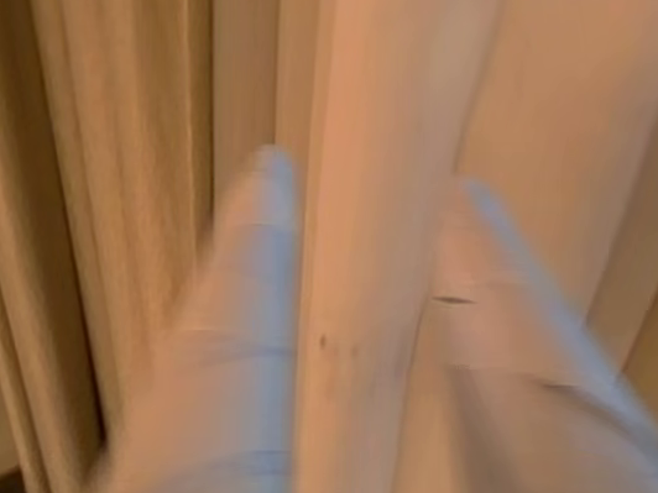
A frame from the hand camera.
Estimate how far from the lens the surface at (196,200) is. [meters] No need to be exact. 0.48 m.
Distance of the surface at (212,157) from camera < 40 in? Yes.
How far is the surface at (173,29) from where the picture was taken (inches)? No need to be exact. 16 in.
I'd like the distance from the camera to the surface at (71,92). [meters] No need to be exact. 0.51 m.
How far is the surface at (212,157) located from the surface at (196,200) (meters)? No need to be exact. 0.03 m.
